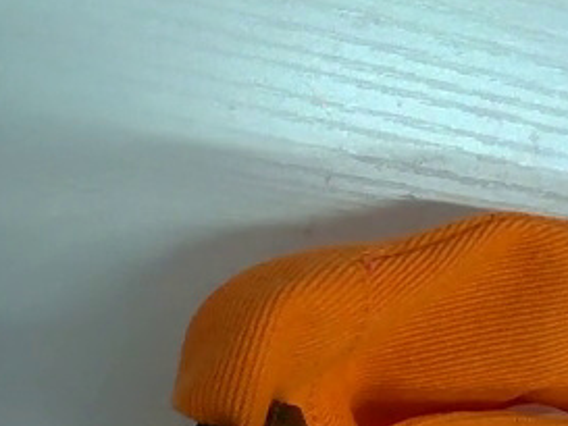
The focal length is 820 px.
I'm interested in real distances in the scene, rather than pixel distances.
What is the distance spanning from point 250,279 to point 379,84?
0.055m

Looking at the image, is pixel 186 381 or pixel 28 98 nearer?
pixel 186 381

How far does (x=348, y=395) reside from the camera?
16.3 centimetres

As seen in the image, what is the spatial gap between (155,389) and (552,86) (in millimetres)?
109

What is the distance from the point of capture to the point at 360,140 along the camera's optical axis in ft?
0.581

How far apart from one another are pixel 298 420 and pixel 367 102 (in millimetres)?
75

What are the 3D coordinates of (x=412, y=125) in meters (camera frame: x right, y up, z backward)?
(0.028, 0.018, -0.179)

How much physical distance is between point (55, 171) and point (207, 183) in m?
0.031

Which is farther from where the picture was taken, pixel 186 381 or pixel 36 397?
pixel 36 397

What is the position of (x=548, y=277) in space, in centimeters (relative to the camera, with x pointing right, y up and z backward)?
(5.4, -1.3, -16.6)

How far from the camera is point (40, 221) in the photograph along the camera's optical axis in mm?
168

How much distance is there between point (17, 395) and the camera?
0.171 meters

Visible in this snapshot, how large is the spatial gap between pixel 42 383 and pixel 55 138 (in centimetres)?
5.1

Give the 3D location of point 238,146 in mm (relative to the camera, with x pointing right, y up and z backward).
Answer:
(-9, 13, -173)

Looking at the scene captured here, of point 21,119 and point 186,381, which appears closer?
point 186,381

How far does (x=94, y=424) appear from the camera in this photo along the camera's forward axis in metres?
0.174

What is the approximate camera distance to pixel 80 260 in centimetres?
17.0

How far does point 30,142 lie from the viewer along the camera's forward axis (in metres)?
0.166

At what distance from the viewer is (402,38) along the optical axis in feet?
0.579

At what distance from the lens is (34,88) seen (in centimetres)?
16.5

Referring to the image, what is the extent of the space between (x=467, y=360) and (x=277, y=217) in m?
0.050
